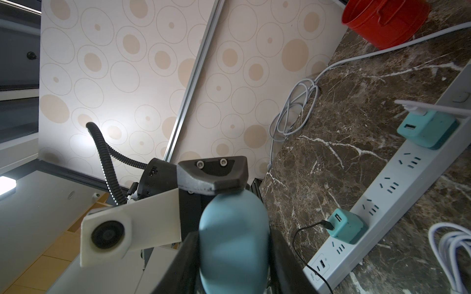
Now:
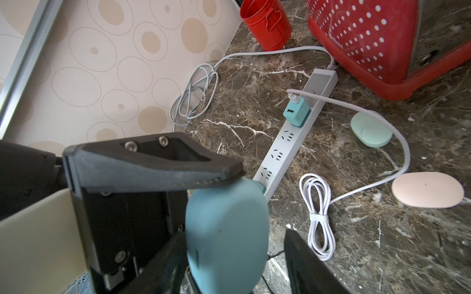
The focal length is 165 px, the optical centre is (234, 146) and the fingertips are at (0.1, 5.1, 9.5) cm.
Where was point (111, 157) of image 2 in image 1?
[183, 169]
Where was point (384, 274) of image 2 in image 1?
out of view
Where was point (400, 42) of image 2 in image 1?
out of view
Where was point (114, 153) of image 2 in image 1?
[185, 167]
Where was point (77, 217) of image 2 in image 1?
[179, 204]
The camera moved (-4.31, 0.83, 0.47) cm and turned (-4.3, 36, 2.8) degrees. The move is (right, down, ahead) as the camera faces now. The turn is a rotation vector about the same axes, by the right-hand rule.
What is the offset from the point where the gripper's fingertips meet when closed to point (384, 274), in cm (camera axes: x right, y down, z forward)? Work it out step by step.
Same point in image 1: out of view, so can't triangulate
Estimated depth ~ 22.2 cm
Right of the camera ~ 20.3 cm
Down from the camera ~ 16.2 cm
Offset = (right, down, depth) - fingertips = (20.3, 16.2, 22.2) - (0.1, 5.1, 9.5) = (20.2, 11.1, 12.7) cm
Between the fingers? no
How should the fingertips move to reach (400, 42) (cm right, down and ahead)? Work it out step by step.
Same point in image 1: out of view, so can't triangulate
Estimated depth ~ 18.7 cm
Right of the camera ~ 18.9 cm
Down from the camera ~ -11.1 cm
Offset = (right, down, depth) - fingertips = (18.9, -11.1, 18.7) - (0.1, 5.1, 9.5) = (18.8, -16.2, 9.2) cm
Between the fingers? no
